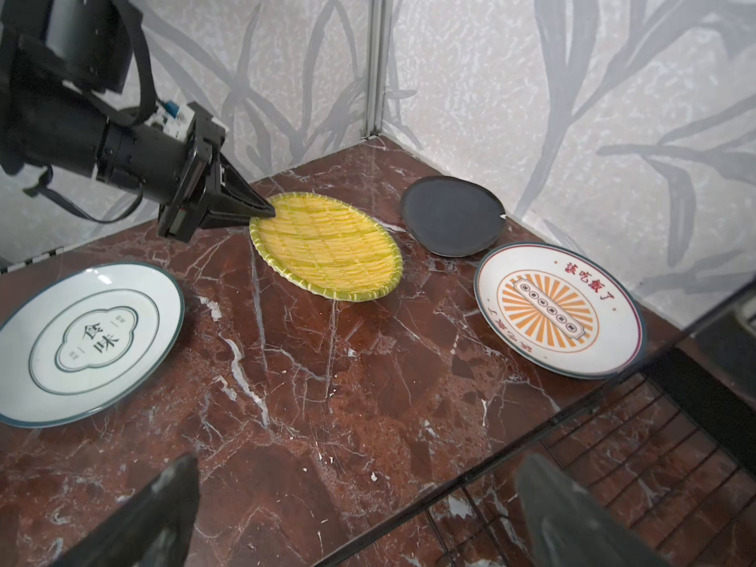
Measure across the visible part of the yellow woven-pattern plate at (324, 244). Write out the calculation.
Actual size ≈ 15.6 cm
Opposite edges: (273, 218), (396, 285)
Size in pixels = √((396 − 273)² + (285 − 218)²) = 140 px
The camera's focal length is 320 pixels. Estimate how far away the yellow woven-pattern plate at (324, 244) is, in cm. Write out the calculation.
Distance = focal length × actual size ÷ size in pixels = 320 × 15.6 ÷ 140 = 35.7 cm
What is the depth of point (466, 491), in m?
0.293
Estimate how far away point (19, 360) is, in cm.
35.4
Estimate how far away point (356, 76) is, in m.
0.679
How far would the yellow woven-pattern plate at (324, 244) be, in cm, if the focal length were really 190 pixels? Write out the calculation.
Distance = focal length × actual size ÷ size in pixels = 190 × 15.6 ÷ 140 = 21.2 cm
